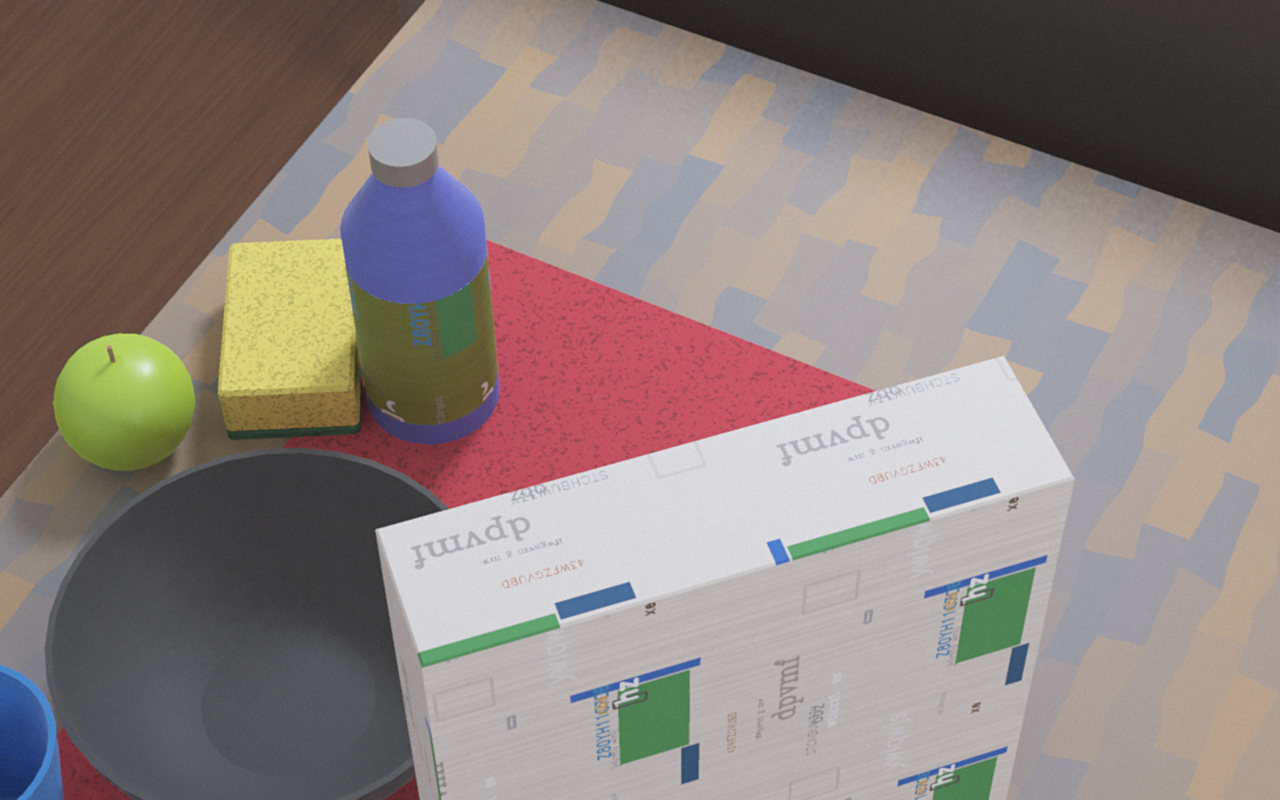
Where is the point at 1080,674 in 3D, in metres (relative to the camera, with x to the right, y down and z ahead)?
(0.196, 0.122, 1.062)

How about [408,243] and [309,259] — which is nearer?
[408,243]

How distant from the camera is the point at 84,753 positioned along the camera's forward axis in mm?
967

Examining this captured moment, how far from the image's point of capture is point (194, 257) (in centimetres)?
207.9

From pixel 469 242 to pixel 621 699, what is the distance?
1.093 ft

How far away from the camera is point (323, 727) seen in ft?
3.424

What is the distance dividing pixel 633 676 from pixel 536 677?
36 mm

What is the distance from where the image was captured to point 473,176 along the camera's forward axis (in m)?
1.262

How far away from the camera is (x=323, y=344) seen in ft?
3.744

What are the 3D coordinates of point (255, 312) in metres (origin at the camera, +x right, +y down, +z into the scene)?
(-0.186, -0.042, 1.154)

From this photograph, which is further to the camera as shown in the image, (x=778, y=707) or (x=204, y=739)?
(x=204, y=739)

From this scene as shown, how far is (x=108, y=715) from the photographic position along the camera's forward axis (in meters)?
1.022

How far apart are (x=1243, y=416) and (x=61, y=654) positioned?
56.5 cm

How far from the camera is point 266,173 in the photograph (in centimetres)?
214.3

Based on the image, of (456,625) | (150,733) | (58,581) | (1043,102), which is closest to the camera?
(456,625)

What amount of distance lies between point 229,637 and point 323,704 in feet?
0.187

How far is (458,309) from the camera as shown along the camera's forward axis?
1.082m
